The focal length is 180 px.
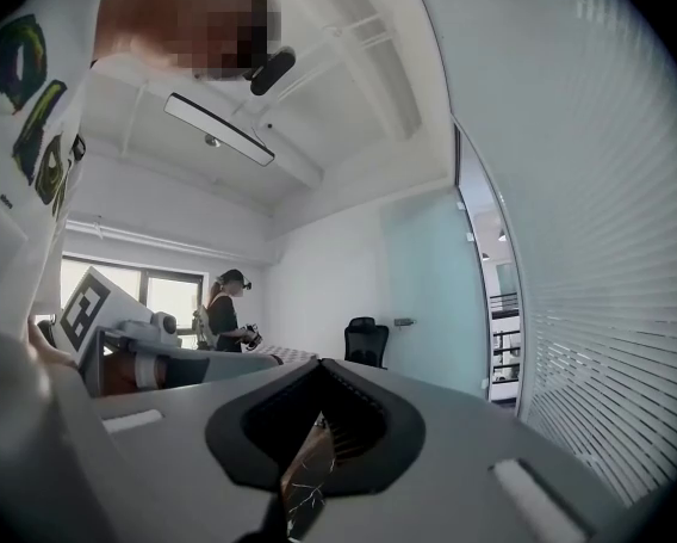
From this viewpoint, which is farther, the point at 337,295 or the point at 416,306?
the point at 337,295

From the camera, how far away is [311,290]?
253.5 cm

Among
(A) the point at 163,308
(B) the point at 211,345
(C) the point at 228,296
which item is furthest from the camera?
(A) the point at 163,308

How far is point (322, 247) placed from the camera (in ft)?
8.31

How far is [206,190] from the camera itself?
7.777ft

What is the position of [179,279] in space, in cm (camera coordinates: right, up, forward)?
(-249.6, -12.3, 224.7)

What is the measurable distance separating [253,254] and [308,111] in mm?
2243

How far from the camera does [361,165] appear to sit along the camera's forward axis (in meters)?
2.46

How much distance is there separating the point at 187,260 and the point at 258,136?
2.10 m

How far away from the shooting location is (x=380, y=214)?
210.8 centimetres

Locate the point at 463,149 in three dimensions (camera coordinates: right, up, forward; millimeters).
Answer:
(1021, 983, 1157)

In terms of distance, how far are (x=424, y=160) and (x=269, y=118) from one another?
2.05m

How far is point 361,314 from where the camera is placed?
2.07 metres

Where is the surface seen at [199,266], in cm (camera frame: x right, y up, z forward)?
(-221.8, 8.5, 243.2)

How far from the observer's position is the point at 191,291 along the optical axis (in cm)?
241.0

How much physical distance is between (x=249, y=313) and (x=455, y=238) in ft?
10.45

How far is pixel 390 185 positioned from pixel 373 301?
148.2cm

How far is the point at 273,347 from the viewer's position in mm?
1991

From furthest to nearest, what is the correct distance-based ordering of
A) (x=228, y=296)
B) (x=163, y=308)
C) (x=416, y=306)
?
(x=163, y=308), (x=416, y=306), (x=228, y=296)

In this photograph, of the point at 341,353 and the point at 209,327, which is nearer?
the point at 209,327

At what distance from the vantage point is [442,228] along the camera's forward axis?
5.645 ft

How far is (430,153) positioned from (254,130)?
2222 mm

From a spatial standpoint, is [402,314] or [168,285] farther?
[168,285]
